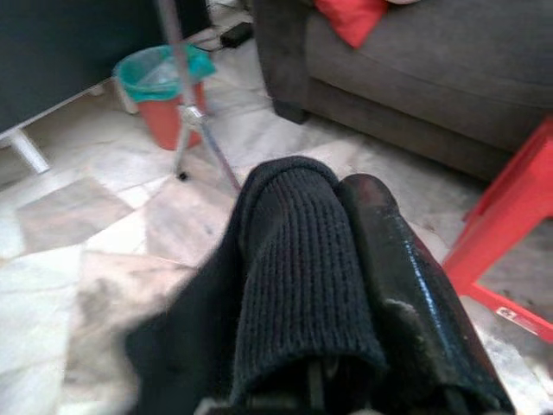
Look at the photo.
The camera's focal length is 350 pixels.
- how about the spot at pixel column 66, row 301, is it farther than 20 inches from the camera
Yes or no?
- Yes.
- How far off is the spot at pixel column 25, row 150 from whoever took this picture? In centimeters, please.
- 108.3 centimeters.
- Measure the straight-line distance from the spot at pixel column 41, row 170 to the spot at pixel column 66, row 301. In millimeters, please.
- 525 millimeters.
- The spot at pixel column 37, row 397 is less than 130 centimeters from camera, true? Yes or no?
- Yes.
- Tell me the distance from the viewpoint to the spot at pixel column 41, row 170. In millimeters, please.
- 1158 millimeters.
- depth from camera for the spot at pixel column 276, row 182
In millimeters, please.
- 78 millimeters.
